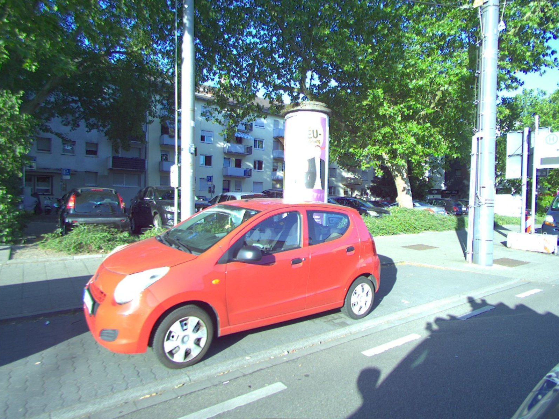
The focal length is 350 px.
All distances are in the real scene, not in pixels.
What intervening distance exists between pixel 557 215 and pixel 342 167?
42547 millimetres

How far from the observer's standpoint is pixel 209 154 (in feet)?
136

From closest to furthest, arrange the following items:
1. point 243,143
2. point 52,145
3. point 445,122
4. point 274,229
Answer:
point 274,229 < point 445,122 < point 52,145 < point 243,143

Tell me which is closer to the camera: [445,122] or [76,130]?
[445,122]

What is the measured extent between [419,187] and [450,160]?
1585 centimetres

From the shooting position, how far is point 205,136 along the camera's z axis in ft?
135

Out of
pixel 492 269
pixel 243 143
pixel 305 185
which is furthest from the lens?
pixel 243 143

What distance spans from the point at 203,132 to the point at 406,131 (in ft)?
97.9

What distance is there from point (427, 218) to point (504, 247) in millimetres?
4697

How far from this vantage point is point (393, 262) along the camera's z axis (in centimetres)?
799

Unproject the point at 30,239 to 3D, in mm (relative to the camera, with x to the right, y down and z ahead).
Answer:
(-6534, 747, 9059)

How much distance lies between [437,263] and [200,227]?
6127 millimetres

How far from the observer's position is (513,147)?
12359 mm

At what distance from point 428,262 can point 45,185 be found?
3502 centimetres

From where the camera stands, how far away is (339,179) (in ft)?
180

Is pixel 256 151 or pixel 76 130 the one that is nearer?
pixel 76 130

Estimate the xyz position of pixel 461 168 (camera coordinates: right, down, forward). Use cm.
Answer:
(2605, -567, 4989)

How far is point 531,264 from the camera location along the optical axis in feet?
27.6

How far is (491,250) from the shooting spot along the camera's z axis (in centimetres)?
1009

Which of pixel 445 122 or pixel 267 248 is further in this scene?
pixel 445 122

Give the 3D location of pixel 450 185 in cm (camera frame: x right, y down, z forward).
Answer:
(2495, -344, 5086)

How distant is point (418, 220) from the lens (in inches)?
592

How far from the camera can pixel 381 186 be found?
132 ft
